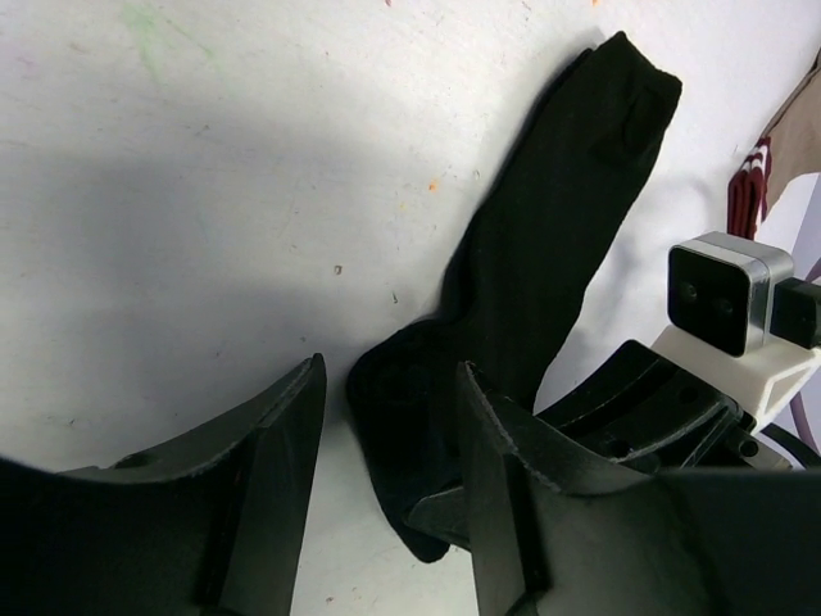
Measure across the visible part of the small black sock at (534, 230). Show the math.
True size ≈ 20.4 cm
Opposite edges: (377, 496), (640, 53)
Size in the image = √((640 − 377)² + (496 − 53)²) = 515 px
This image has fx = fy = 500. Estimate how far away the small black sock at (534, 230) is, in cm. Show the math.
Depth = focal length × true size / size in the image = 500 × 20.4 / 515 = 19.8 cm
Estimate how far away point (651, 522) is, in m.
0.04
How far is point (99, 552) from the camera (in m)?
0.05
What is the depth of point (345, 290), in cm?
15.3
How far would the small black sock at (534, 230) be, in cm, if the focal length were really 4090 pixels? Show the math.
Depth = focal length × true size / size in the image = 4090 × 20.4 / 515 = 162.0 cm
